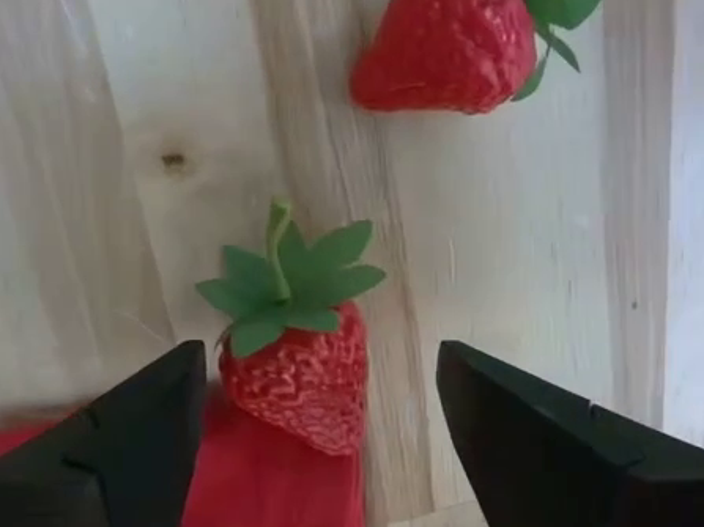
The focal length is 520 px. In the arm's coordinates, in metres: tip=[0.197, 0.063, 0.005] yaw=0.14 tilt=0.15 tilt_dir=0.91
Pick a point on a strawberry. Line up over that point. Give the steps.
Strawberry: pixel (298, 364)
Going straight down, the gripper lands at: (336, 363)
Gap right in the picture ≈ -0.009 m
Gap up in the picture ≈ 0.001 m
Picture right, in the arm's axes = (cos(yaw), sin(yaw)) = (cos(0.14), sin(0.14)) = (0.990, 0.140)
Picture up, in the arm's axes = (-sin(yaw), cos(yaw)) = (-0.140, 0.990)
Move = gap right × picture right + gap up × picture up = -0.009 × (0.990, 0.140) + 0.001 × (-0.140, 0.990) = (-0.009, 0.000) m
Target = tip + move = (0.197, 0.063) + (-0.009, 0.000) = (0.188, 0.063) m
Length of the move = √((-0.009)² + 0.000²) = 0.009 m
Lined up already (within 0.02 m)? 0.009 < 0.02, so yes
